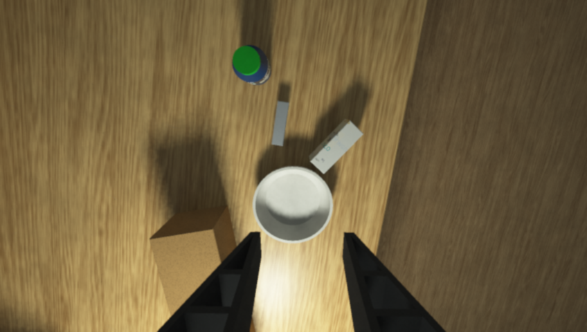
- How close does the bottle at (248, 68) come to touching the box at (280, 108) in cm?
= 3
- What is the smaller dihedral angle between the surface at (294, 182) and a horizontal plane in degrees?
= 0
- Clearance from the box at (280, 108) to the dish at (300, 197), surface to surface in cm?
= 3
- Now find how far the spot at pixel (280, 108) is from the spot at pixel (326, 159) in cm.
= 10
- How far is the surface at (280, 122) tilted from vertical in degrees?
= 90
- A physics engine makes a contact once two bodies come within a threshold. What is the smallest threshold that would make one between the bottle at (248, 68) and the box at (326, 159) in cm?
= 12
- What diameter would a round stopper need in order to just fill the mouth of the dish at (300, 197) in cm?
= 11
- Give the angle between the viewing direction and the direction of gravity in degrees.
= 12
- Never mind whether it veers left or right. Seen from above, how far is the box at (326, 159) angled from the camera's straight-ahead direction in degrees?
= 45
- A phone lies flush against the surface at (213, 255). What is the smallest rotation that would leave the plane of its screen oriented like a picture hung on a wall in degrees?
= 90
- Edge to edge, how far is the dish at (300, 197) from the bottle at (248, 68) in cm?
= 12
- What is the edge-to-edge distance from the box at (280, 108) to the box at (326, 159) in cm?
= 4
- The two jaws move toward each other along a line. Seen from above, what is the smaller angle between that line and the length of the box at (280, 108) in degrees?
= 81
